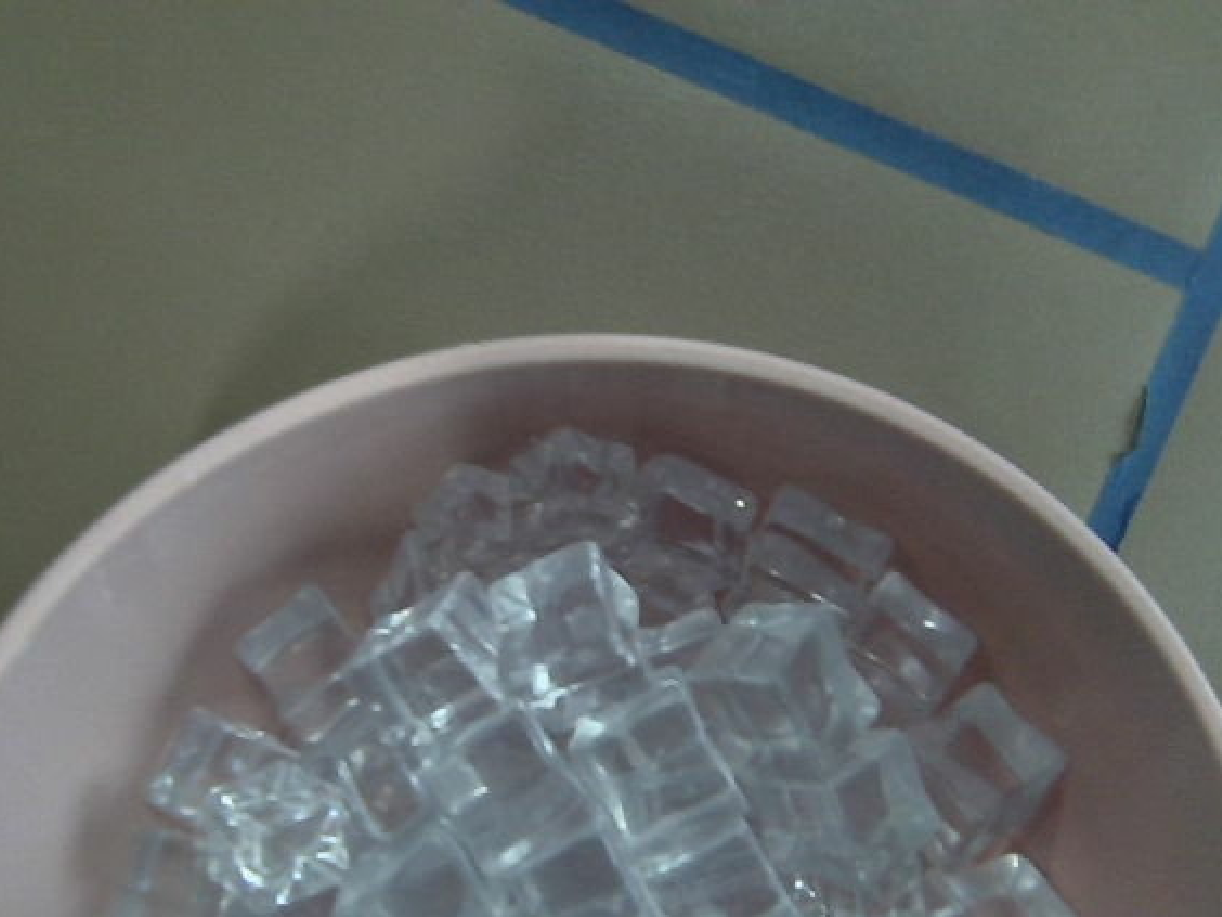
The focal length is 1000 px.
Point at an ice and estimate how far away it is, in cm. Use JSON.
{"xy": [913, 649], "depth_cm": 17.9}
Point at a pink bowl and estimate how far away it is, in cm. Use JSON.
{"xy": [20, 814], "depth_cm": 15.7}
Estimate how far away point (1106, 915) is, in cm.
17.0
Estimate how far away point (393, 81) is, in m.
0.22
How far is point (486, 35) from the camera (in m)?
0.22
